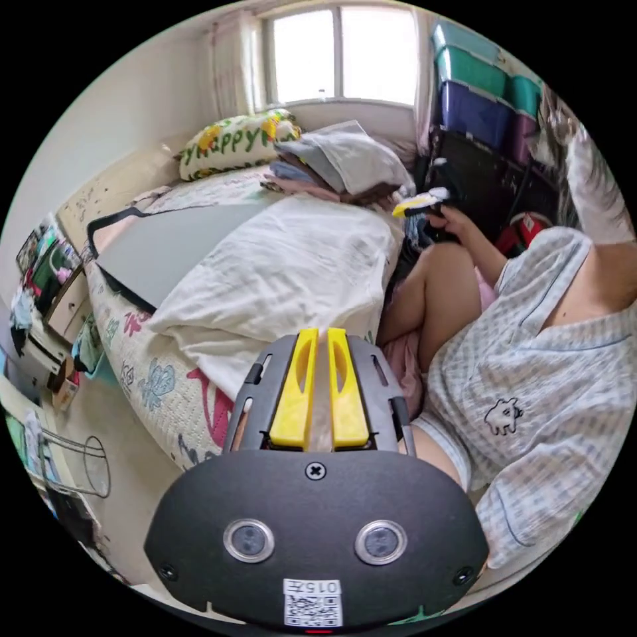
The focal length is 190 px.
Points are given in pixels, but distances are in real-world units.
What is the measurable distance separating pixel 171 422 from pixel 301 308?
0.265 m

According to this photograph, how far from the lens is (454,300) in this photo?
406 millimetres

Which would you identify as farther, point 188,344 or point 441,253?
point 441,253

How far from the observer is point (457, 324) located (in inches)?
16.24

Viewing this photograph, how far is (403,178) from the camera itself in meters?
0.530

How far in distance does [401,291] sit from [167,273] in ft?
2.209

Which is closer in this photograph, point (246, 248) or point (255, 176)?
point (246, 248)

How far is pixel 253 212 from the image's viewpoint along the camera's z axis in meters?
0.511

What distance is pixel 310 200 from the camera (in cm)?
52.3

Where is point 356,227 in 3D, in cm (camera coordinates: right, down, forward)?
(8.9, -24.5, 43.0)

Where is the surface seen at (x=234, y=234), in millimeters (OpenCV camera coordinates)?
(-205, -212, 382)

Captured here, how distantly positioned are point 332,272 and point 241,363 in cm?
22.0

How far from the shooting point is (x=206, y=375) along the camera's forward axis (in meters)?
0.232

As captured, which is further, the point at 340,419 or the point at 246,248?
the point at 246,248

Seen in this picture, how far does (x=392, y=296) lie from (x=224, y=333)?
54.0 centimetres

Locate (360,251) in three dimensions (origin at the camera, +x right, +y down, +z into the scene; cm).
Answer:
(8.4, -15.8, 37.8)

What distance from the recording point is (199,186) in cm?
97.1

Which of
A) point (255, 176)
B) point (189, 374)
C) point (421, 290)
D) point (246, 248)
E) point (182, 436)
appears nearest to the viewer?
point (182, 436)

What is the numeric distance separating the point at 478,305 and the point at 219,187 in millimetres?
1344

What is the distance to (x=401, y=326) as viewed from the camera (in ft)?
1.915

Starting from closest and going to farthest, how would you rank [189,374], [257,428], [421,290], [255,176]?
[257,428] → [189,374] → [421,290] → [255,176]

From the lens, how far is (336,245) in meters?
0.382

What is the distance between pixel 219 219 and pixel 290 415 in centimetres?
66.6
